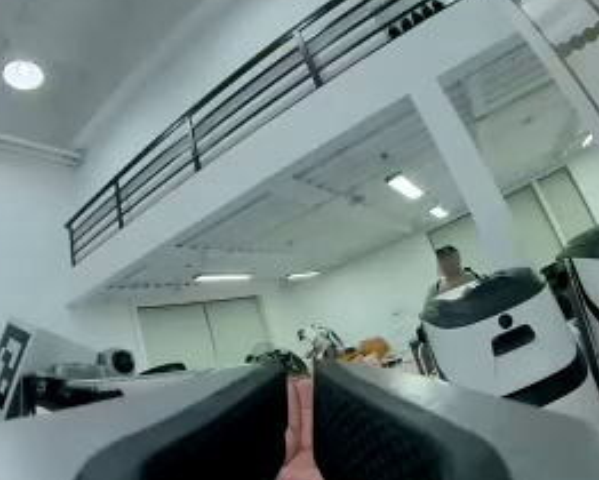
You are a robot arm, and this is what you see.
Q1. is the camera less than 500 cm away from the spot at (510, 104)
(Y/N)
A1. Y

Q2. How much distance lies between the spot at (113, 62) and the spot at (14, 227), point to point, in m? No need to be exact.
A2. Just about 3.00 m.

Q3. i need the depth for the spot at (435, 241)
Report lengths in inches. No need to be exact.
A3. Depth: 243 in.

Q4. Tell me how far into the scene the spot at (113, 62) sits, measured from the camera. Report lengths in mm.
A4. 4034 mm.

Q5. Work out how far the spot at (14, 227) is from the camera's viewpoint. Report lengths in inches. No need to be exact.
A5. It's 177 in away.

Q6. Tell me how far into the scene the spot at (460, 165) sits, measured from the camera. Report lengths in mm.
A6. Looks like 2058 mm.

